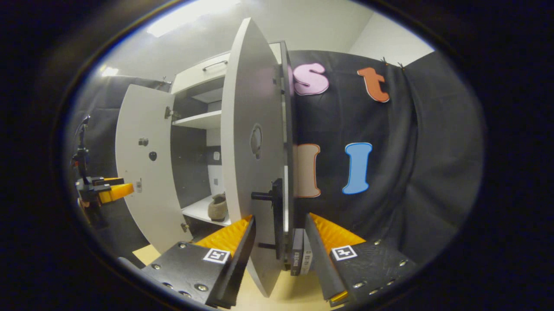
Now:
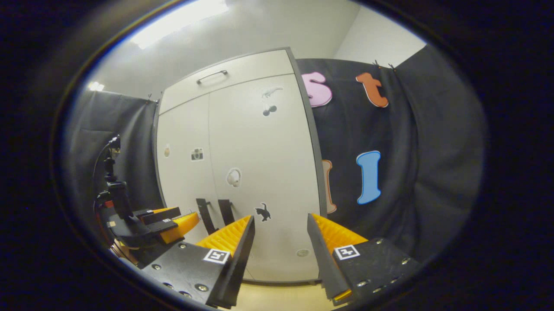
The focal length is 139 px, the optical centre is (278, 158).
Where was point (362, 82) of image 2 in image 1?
[363, 76]
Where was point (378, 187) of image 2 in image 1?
[366, 179]
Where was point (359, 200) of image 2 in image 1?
[344, 190]
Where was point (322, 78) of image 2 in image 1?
[321, 69]
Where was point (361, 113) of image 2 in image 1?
[357, 105]
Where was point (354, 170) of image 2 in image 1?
[342, 158]
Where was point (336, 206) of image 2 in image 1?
[320, 191]
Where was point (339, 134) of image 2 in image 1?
[331, 122]
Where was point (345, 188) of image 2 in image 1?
[331, 175]
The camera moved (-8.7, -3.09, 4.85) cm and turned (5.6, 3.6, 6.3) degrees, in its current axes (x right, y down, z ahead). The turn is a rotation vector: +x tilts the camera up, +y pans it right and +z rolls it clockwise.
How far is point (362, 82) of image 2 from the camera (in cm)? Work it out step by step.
Match in image 1: (363, 76)
Lens distortion: too large to triangulate
Estimated depth ≈ 55.0 cm
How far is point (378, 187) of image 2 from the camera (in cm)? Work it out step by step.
Match in image 1: (366, 179)
Lens distortion: too large to triangulate
Estimated depth ≈ 55.9 cm
